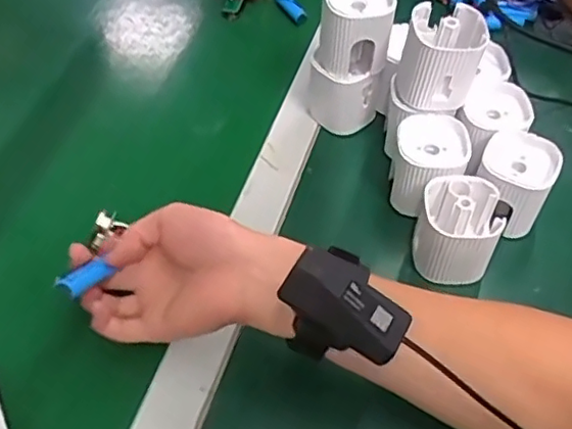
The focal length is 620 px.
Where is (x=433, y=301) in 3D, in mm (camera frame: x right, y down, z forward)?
(89, 53, 374)

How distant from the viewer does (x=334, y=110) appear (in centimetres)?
55.1

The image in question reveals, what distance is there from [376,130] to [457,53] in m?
0.145

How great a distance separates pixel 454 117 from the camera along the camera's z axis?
19.51 inches

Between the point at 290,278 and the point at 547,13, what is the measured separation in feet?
1.722

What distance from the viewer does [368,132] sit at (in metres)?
0.572

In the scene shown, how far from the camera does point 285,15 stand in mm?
690

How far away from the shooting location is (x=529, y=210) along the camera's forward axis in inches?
18.35

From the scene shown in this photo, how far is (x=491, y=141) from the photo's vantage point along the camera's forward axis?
484 mm

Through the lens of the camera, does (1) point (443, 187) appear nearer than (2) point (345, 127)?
Yes

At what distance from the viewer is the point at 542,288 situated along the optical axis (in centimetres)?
46.2

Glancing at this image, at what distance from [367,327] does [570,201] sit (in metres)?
0.282

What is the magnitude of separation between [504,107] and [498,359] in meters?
0.242

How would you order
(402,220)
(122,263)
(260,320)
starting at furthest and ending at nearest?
1. (402,220)
2. (122,263)
3. (260,320)

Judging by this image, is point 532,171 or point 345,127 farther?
point 345,127

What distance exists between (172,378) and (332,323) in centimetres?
14.7

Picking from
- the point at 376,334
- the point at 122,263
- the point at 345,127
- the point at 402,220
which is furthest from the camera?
the point at 345,127

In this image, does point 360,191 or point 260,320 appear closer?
point 260,320

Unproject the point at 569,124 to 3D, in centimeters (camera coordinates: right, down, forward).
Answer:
(26.3, -8.4, 57.1)

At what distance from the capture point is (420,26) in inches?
17.92

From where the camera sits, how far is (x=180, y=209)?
0.388 m

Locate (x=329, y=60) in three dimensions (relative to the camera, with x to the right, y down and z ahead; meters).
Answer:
(0.036, -0.129, 0.519)

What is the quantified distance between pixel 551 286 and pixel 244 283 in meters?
0.246
